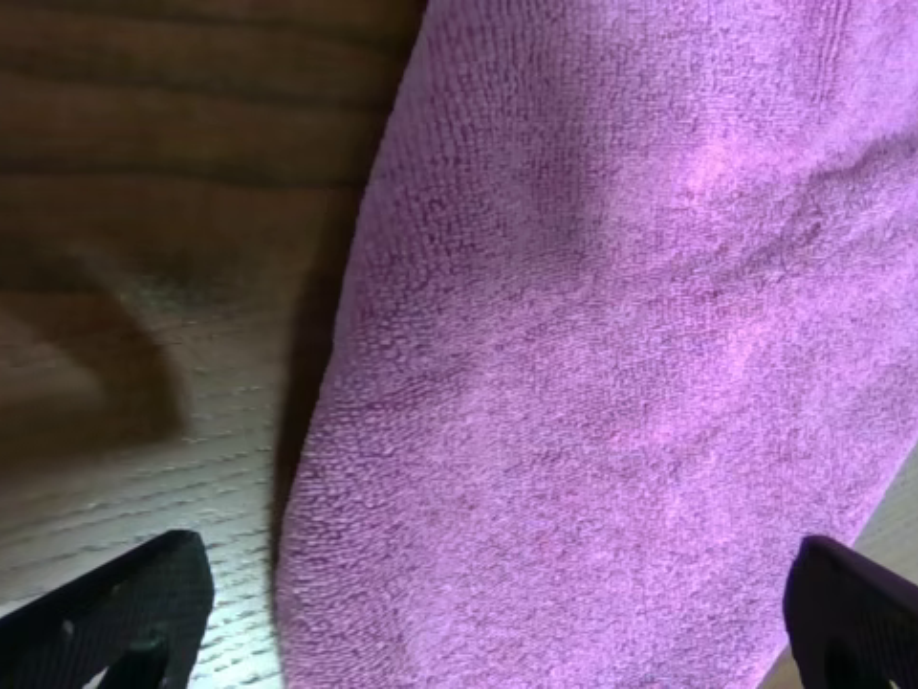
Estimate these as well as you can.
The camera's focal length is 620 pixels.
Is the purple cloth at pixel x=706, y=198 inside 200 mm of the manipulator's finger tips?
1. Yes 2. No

1

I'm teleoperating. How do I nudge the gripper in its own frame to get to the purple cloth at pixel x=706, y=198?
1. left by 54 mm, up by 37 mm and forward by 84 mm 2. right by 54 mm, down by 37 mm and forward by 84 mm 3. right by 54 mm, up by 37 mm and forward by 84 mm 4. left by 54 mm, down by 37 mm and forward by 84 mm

3

